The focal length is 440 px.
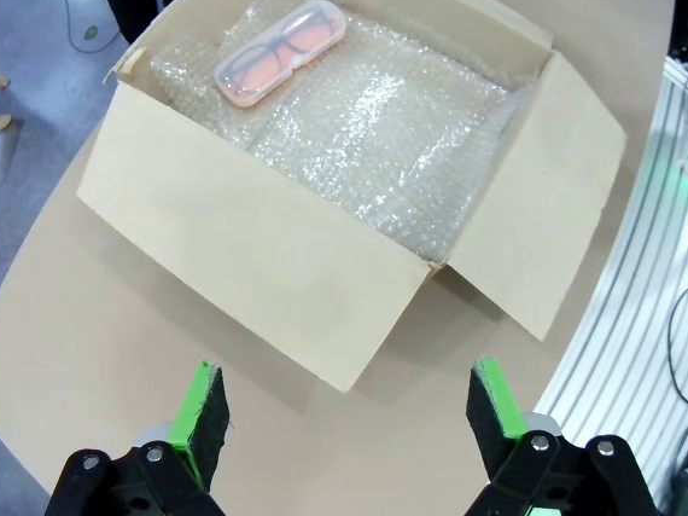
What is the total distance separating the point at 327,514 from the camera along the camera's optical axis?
389mm

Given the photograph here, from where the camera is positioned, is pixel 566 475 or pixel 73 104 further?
pixel 73 104

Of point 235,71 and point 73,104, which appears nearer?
point 235,71

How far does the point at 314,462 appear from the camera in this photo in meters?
0.40

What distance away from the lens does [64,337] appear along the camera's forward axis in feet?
1.40

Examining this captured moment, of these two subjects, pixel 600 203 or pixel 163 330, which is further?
pixel 163 330

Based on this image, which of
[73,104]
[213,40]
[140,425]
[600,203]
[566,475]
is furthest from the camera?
[73,104]

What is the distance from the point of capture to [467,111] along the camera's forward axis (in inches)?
17.73

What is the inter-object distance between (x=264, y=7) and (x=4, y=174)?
67.54 inches

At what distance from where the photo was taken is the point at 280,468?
399 millimetres

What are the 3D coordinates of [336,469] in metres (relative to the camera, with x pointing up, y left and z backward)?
(-0.208, 0.007, -0.398)

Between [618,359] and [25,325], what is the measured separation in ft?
2.62

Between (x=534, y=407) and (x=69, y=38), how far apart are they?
2.26m

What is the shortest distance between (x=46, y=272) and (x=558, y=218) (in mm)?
556

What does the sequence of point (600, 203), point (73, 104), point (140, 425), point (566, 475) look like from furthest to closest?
point (73, 104), point (140, 425), point (600, 203), point (566, 475)

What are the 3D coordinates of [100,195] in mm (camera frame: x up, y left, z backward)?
(63, 244, -390)

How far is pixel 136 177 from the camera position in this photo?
37.6 centimetres

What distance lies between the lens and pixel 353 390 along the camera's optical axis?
412mm

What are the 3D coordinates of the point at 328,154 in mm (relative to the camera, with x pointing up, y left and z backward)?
(108, 15, -447)

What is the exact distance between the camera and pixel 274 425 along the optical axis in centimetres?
40.7

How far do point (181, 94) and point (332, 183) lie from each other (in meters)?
0.19

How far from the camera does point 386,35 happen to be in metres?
0.47

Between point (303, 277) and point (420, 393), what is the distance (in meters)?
0.17
